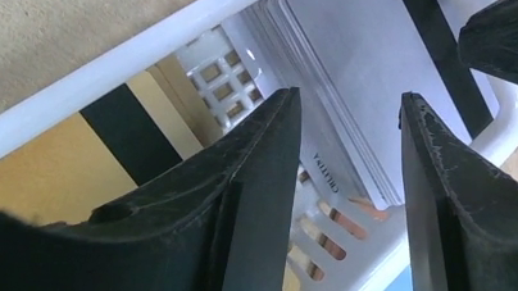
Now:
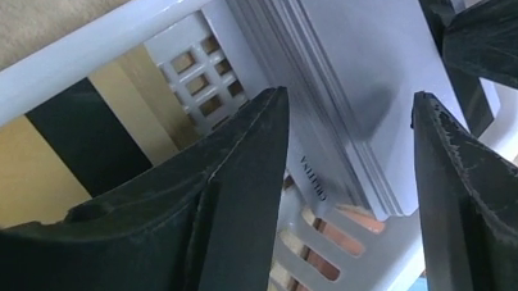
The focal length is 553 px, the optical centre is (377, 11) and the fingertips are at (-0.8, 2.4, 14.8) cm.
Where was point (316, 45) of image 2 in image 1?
[314, 58]
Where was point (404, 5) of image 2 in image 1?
[396, 21]
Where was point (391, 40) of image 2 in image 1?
[385, 51]
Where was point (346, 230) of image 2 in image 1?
[355, 218]
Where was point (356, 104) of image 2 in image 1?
[353, 109]
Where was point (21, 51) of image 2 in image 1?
[80, 65]
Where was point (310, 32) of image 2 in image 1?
[309, 48]
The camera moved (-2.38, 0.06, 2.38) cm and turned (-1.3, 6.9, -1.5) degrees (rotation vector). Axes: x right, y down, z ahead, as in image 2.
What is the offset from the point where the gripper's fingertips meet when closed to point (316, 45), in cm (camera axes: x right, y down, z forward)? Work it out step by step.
Same point in image 1: (314, 58)
Lens distortion: small
Without the rotation = (314, 58) rotated by (1.3, -6.9, 1.5) degrees = (244, 44)
Shift in x = 244 - 316 = -72 px
Pixels from centre = 244 - 377 = -133 px
Depth = (focal length · move right - pixels from centre · move ahead) / shift = (553 · (-2.38) - (-133) · 2.38) / (-72) = (-1316.14 - (-316.54)) / (-72) = -999.6 / (-72) = 13.9 cm
Right of the camera = (x - centre x) · depth / focal length = (316 - 377) · 13.9 / 553 = -1.5 cm
Down from the camera = (y - centre y) · depth / focal length = (45 - 11) · 13.9 / 553 = 0.9 cm
From the fingertips = (right, down, depth) - fingertips = (-1.5, 0.9, 13.9) - (-0.8, 2.4, 14.8) = (-0.7, -1.5, -0.9) cm
Would the fingertips close on that exact spot? maybe
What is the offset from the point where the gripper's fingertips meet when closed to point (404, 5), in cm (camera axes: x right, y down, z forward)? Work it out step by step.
Same point in image 1: (396, 21)
Lens distortion: small
Without the rotation = (396, 21) rotated by (1.3, -6.9, 1.5) degrees = (329, 8)
Shift in x = 329 - 404 = -75 px
Pixels from centre = 329 - 377 = -48 px
Depth = (focal length · move right - pixels from centre · move ahead) / shift = (553 · (-2.38) - (-48) · 2.38) / (-75) = (-1316.14 - (-114.24)) / (-75) = -1201.9 / (-75) = 16.0 cm
Right of the camera = (x - centre x) · depth / focal length = (404 - 377) · 16.0 / 553 = 0.8 cm
Down from the camera = (y - centre y) · depth / focal length = (5 - 11) · 16.0 / 553 = -0.2 cm
From the fingertips = (right, down, depth) - fingertips = (0.8, -0.2, 16.0) - (-0.8, 2.4, 14.8) = (1.6, -2.6, 1.2) cm
Would the fingertips close on that exact spot? no
